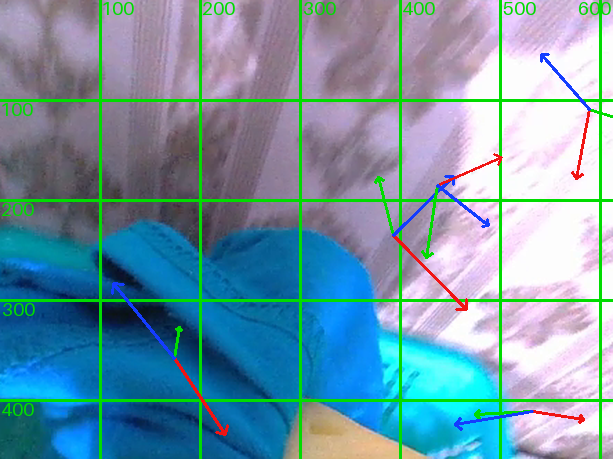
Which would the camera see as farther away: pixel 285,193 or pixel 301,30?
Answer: That's pixel 285,193.
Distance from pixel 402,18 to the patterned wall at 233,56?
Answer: My estimate is 6.9 centimetres.
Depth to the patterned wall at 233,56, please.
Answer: Estimated at 22.2 centimetres.
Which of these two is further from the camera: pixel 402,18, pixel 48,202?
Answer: Pixel 48,202 is more distant.
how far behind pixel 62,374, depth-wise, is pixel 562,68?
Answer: My estimate is 13.9 centimetres.
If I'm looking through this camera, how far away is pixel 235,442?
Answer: Around 6.9 centimetres.
